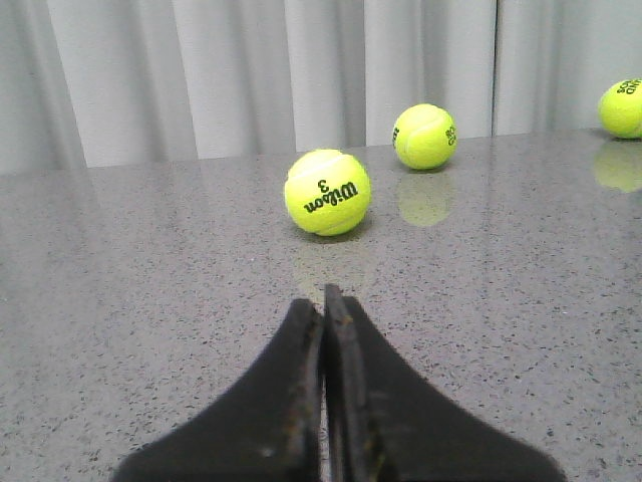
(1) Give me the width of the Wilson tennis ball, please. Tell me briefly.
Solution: The breadth of the Wilson tennis ball is about 0.068 metres.
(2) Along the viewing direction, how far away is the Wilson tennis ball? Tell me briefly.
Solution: The Wilson tennis ball is at a depth of 0.372 metres.
